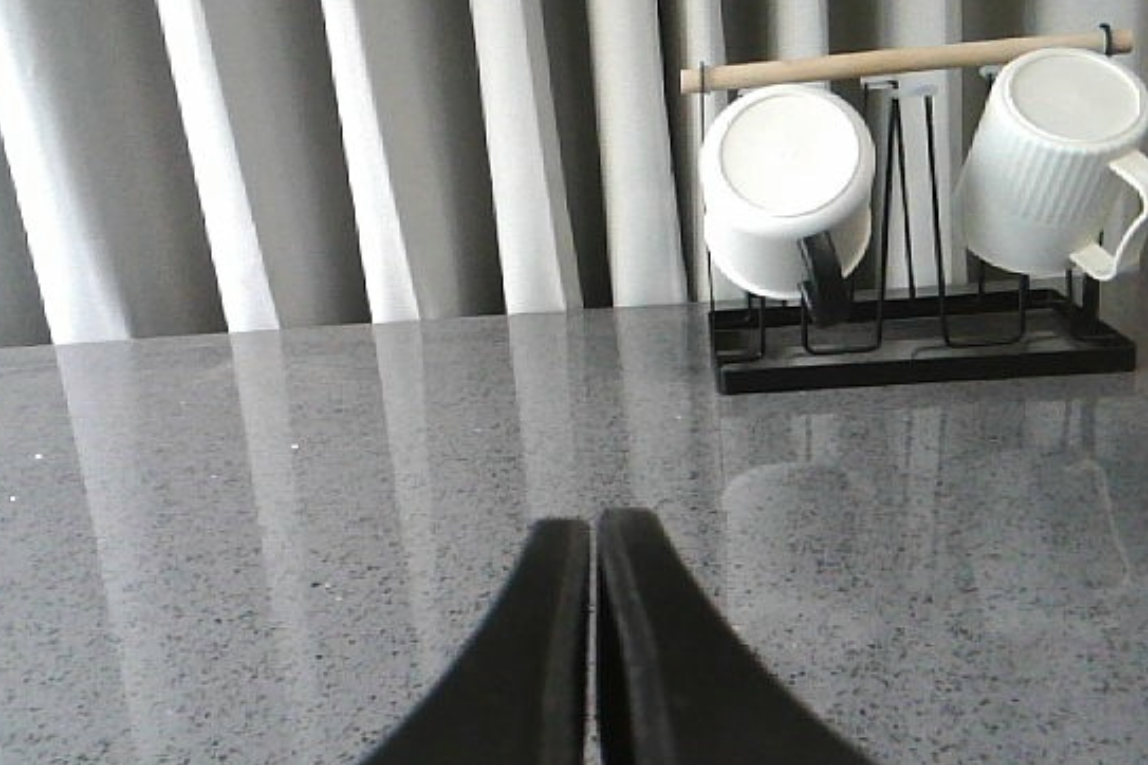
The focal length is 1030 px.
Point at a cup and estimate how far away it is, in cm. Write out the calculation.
Pixel: (1058, 157)
Edge pixels: (1035, 273), (1112, 60)
Size in the image = √((1112 - 1035)² + (273 - 60)²) = 226 px
Real size ≈ 11.7 cm
Distance from the camera = focal length × real size / size in the image = 1030 × 11.7 / 226 = 53.3 cm
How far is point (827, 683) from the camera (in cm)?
32.6
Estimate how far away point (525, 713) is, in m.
0.075
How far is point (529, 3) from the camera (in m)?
0.730
